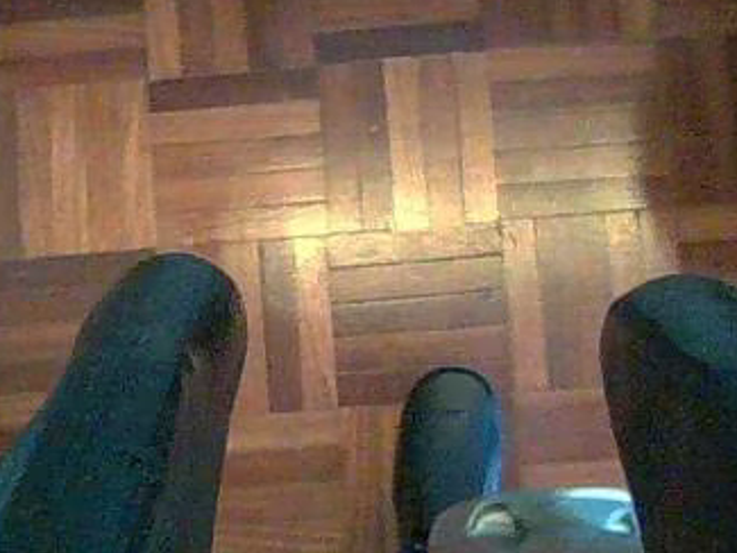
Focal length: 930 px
Please report the distance between the lens and point x=382, y=141.
1: 65.7 cm
2: 108.2 cm
-> 1
how far away is point x=552, y=10 from point x=540, y=377
1: 15.7 cm
2: 26.6 cm
3: 5.5 cm
4: 9.3 cm
-> 2
Please give distance of point x=196, y=132 from point x=699, y=193.
1: 36.6 cm
2: 18.5 cm
-> 1
Report the point-to-point distance between point x=708, y=80 and point x=261, y=304.
1: 17.8 cm
2: 36.1 cm
-> 2
How far does point x=699, y=193 lie from the point of view of this shot?
1: 40.2 cm
2: 65.1 cm
3: 105.2 cm
4: 170.0 cm
-> 2
